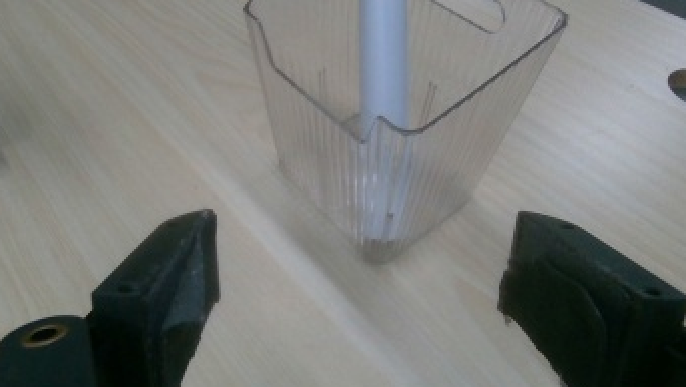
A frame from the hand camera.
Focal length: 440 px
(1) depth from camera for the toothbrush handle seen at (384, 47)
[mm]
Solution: 212 mm
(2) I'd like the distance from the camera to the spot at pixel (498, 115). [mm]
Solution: 192 mm
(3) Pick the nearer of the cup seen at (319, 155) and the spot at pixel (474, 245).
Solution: the cup seen at (319, 155)
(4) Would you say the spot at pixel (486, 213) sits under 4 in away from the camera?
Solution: no
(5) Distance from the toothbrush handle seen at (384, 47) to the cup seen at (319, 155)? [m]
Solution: 0.06 m
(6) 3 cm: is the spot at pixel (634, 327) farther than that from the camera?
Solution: yes
